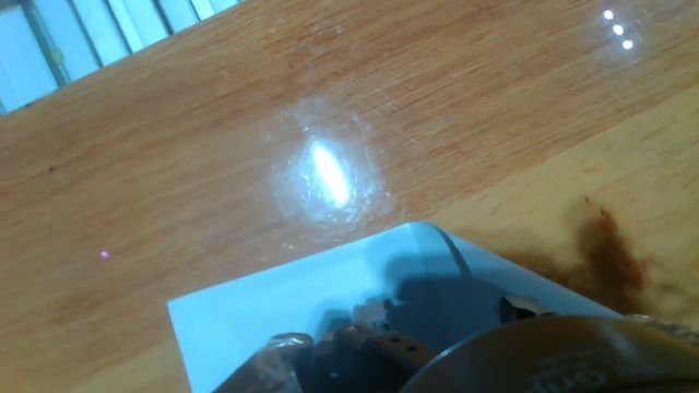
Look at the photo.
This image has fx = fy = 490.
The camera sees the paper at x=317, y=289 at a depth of 11 in.
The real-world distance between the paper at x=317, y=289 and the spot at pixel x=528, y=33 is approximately 8 in.
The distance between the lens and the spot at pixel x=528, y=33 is 12 in.
